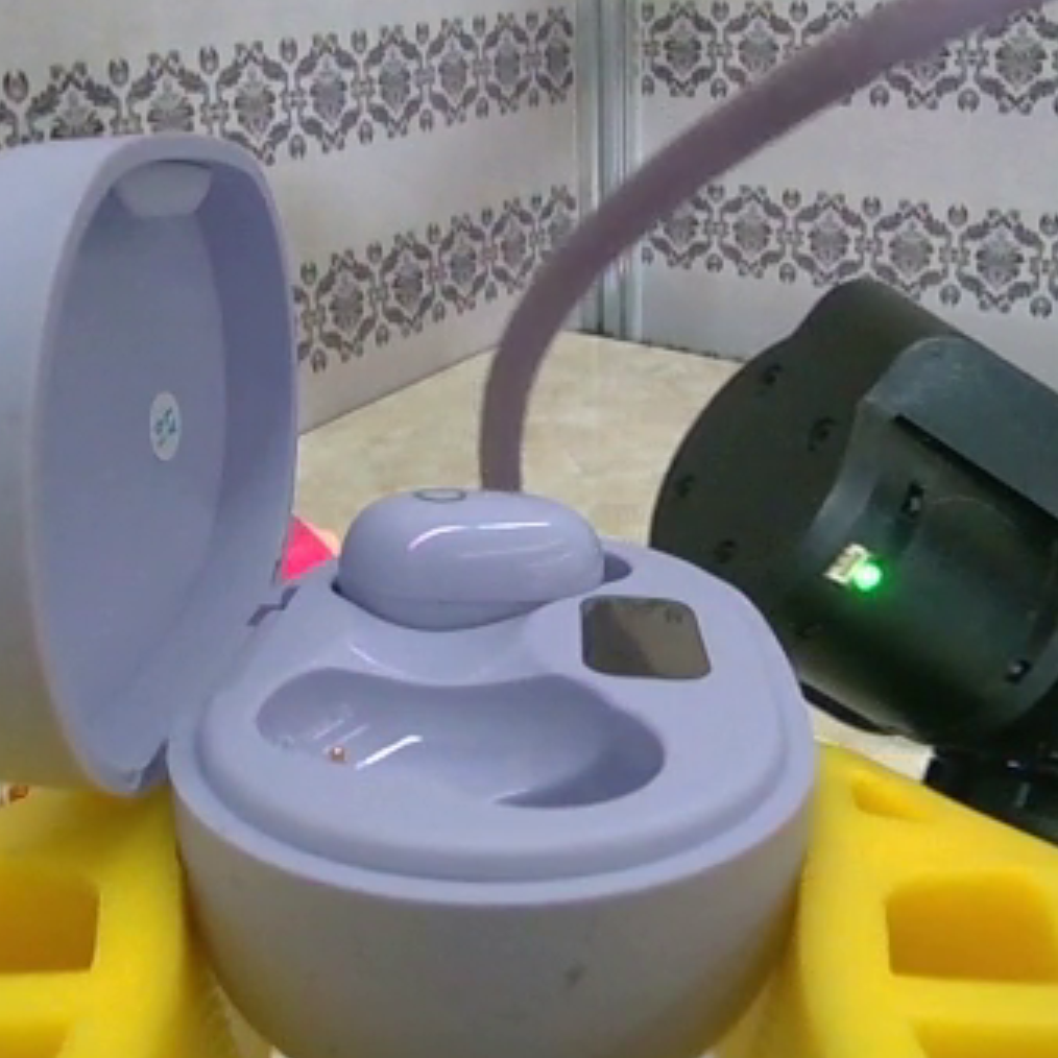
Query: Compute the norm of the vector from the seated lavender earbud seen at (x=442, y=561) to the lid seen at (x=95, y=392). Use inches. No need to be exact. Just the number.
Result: 1
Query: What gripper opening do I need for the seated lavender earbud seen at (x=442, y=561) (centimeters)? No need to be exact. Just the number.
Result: 1
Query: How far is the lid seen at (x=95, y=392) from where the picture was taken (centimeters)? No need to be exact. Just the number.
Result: 8
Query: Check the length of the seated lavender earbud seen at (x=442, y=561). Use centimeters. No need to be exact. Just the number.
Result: 2
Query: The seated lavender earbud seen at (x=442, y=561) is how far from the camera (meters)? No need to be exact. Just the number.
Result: 0.09
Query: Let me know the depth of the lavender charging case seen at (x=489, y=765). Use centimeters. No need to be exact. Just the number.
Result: 8
